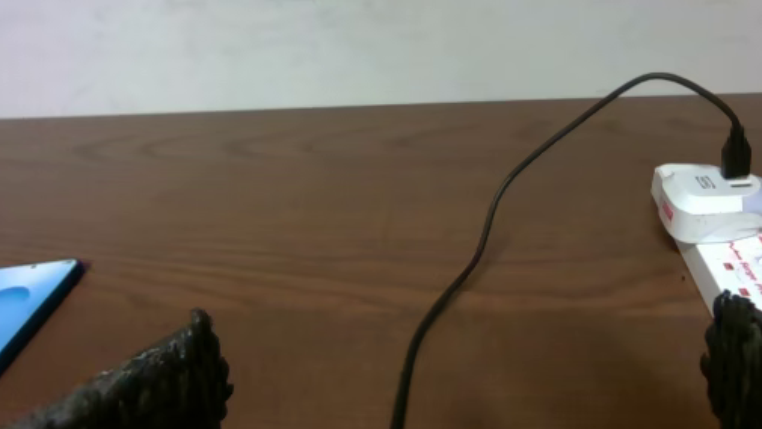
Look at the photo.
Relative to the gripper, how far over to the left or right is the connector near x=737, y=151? right: 184 mm
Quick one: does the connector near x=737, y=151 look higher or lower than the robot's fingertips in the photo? higher
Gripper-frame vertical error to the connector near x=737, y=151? down: 44 mm
